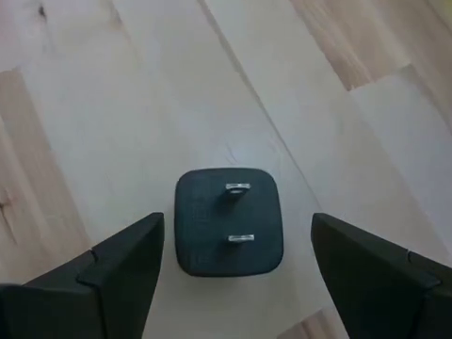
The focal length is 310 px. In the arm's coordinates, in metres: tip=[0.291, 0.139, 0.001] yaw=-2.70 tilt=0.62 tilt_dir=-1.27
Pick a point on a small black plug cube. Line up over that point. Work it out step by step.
Small black plug cube: pixel (229, 221)
Where the gripper would land: (239, 223)
Gap right in the picture ≈ -0.007 m
Gap up in the picture ≈ -0.001 m
Picture right, in the arm's axes = (cos(yaw), sin(yaw)) = (cos(-2.70), sin(-2.70)) = (-0.904, -0.427)
Picture up, in the arm's axes = (-sin(yaw), cos(yaw)) = (0.427, -0.904)
Move = gap right × picture right + gap up × picture up = -0.007 × (-0.904, -0.427) + (-0.001) × (0.427, -0.904) = (0.006, 0.004) m
New position = tip + move = (0.291, 0.139) + (0.006, 0.004) = (0.297, 0.143) m
Length of the move = √(0.006² + 0.004²) = 0.007 m
Already lined up (within 0.02 m)? 0.007 < 0.02, so yes
